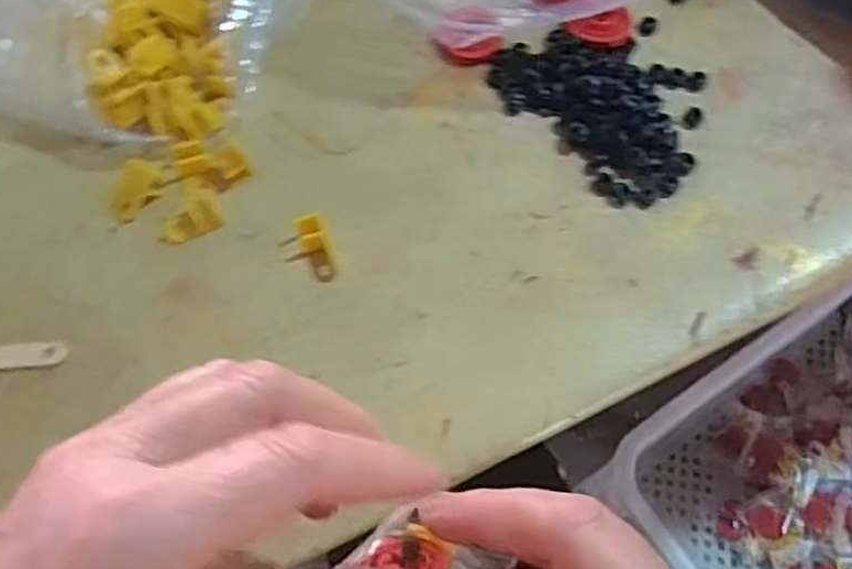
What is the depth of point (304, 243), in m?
0.314
